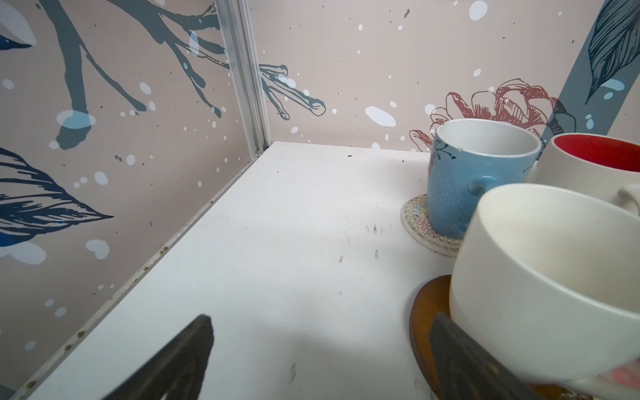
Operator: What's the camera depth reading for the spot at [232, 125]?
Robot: 0.462 m
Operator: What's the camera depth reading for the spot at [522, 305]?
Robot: 0.102 m
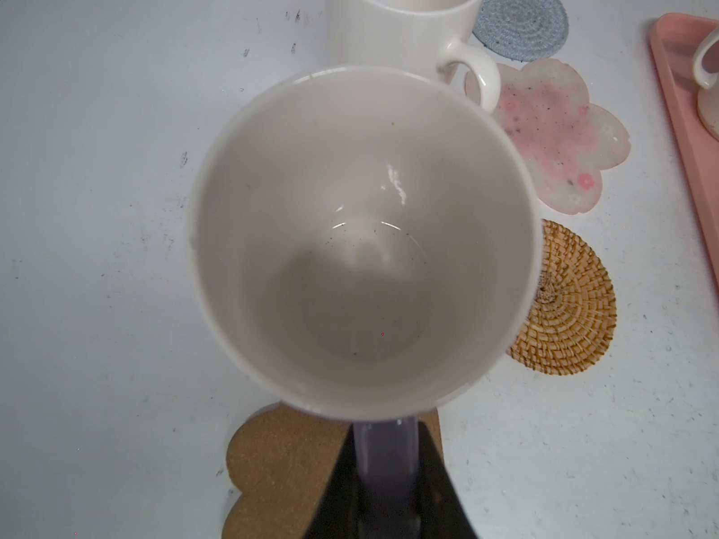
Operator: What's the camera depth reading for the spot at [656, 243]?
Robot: 0.223 m
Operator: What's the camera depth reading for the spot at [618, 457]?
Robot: 0.180 m
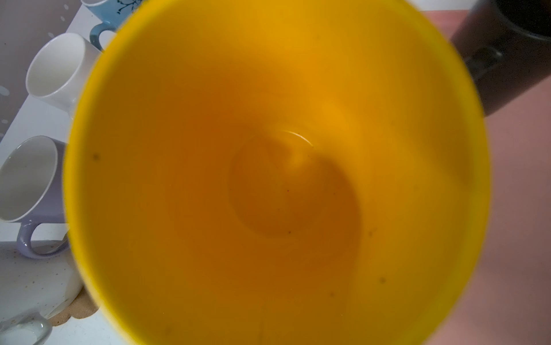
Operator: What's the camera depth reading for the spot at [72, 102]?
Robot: 0.212 m
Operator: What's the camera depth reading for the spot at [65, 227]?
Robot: 0.296 m
